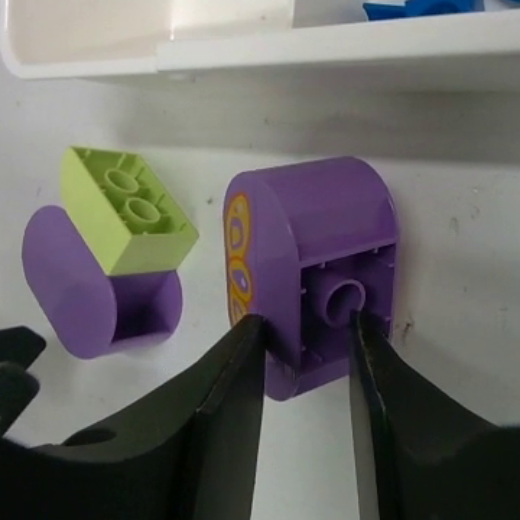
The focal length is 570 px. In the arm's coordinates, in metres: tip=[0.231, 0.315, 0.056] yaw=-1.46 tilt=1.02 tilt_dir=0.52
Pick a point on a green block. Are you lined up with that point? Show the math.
Green block: at (127, 218)
Going straight down, the gripper lands at: (307, 324)
Gap right in the image ≈ -0.081 m
Gap up in the image ≈ 0.032 m
Image right, in the arm's axes = (cos(yaw), sin(yaw)) = (cos(-1.46), sin(-1.46)) = (0.111, -0.994)
Image up, in the arm's axes = (-sin(yaw), cos(yaw)) = (0.994, 0.111)
Move = gap right × image right + gap up × image up = -0.081 × (0.111, -0.994) + 0.032 × (0.994, 0.111) = (0.023, 0.084) m
Goal = tip + move = (0.231, 0.315) + (0.023, 0.084) = (0.254, 0.399) m
Distance to move = √(0.023² + 0.084²) = 0.087 m
Lined up (within 0.02 m)? 0.087 ≥ 0.02, so no
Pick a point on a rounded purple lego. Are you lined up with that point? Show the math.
Rounded purple lego: at (98, 312)
Going straight down, the gripper lands at: (307, 324)
Gap right in the image ≈ -0.089 m
Gap up in the image ≈ 0.000 m
Image right, in the arm's axes = (cos(yaw), sin(yaw)) = (cos(-1.46), sin(-1.46)) = (0.111, -0.994)
Image up, in the arm's axes = (-sin(yaw), cos(yaw)) = (0.994, 0.111)
Move = gap right × image right + gap up × image up = -0.089 × (0.111, -0.994) + 0.000 × (0.994, 0.111) = (-0.010, 0.088) m
Goal = tip + move = (0.231, 0.315) + (-0.010, 0.088) = (0.221, 0.403) m
Distance to move = √((-0.010)² + 0.088²) = 0.089 m
Lined up (within 0.02 m)? 0.089 ≥ 0.02, so no
